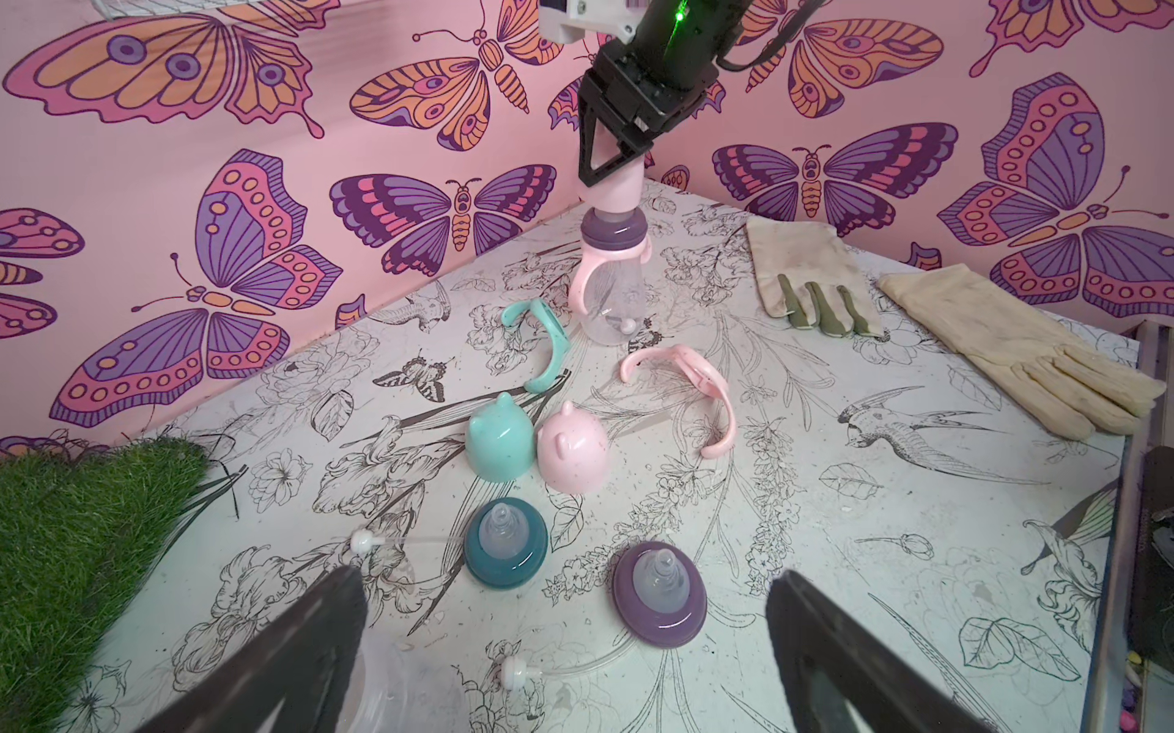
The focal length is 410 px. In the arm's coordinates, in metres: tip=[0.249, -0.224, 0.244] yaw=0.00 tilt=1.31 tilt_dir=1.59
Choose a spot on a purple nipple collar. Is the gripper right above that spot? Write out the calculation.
Purple nipple collar: at (660, 592)
Spot straight below the gripper: below the picture
Gap right in the picture ≈ 0.049 m
Gap up in the picture ≈ 0.075 m
Picture right, in the arm's axes = (cos(yaw), sin(yaw)) = (cos(0.00), sin(0.00)) = (1.000, 0.000)
Picture up, in the arm's axes = (-sin(yaw), cos(yaw)) = (0.000, 1.000)
Move = gap right × picture right + gap up × picture up = 0.049 × (1.000, 0.000) + 0.075 × (0.000, 1.000) = (0.049, 0.075) m
Goal = tip + move = (0.249, -0.224) + (0.049, 0.075) = (0.298, -0.149) m
Distance to move = √(0.049² + 0.075²) = 0.090 m
Lined up (within 0.02 m)? 0.090 ≥ 0.02, so no
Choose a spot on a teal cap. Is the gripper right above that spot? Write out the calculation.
Teal cap: at (499, 441)
Spot straight below the gripper: below the picture
Gap right in the picture ≈ -0.073 m
Gap up in the picture ≈ 0.187 m
Picture right, in the arm's axes = (cos(yaw), sin(yaw)) = (cos(0.00), sin(0.00)) = (1.000, 0.000)
Picture up, in the arm's axes = (-sin(yaw), cos(yaw)) = (0.000, 1.000)
Move = gap right × picture right + gap up × picture up = -0.073 × (1.000, 0.000) + 0.187 × (0.000, 1.000) = (-0.073, 0.187) m
Goal = tip + move = (0.249, -0.224) + (-0.073, 0.187) = (0.176, -0.037) m
Distance to move = √((-0.073)² + 0.187²) = 0.201 m
Lined up (within 0.02 m)? 0.201 ≥ 0.02, so no
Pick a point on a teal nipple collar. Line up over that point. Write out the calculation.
Teal nipple collar: at (504, 539)
Spot straight below the gripper: below the picture
Gap right in the picture ≈ -0.063 m
Gap up in the picture ≈ 0.113 m
Picture right, in the arm's axes = (cos(yaw), sin(yaw)) = (cos(0.00), sin(0.00)) = (1.000, 0.000)
Picture up, in the arm's axes = (-sin(yaw), cos(yaw)) = (0.000, 1.000)
Move = gap right × picture right + gap up × picture up = -0.063 × (1.000, 0.000) + 0.113 × (0.000, 1.000) = (-0.063, 0.113) m
Goal = tip + move = (0.249, -0.224) + (-0.063, 0.113) = (0.186, -0.111) m
Distance to move = √((-0.063)² + 0.113²) = 0.129 m
Already lined up (within 0.02 m)? 0.129 ≥ 0.02, so no
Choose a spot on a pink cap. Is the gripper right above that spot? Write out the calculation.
Pink cap: at (572, 453)
Spot straight below the gripper: below the picture
Gap right in the picture ≈ -0.010 m
Gap up in the picture ≈ 0.174 m
Picture right, in the arm's axes = (cos(yaw), sin(yaw)) = (cos(0.00), sin(0.00)) = (1.000, 0.000)
Picture up, in the arm's axes = (-sin(yaw), cos(yaw)) = (0.000, 1.000)
Move = gap right × picture right + gap up × picture up = -0.010 × (1.000, 0.000) + 0.174 × (0.000, 1.000) = (-0.010, 0.174) m
Goal = tip + move = (0.249, -0.224) + (-0.010, 0.174) = (0.239, -0.050) m
Distance to move = √((-0.010)² + 0.174²) = 0.174 m
Lined up (within 0.02 m)? 0.174 ≥ 0.02, so no
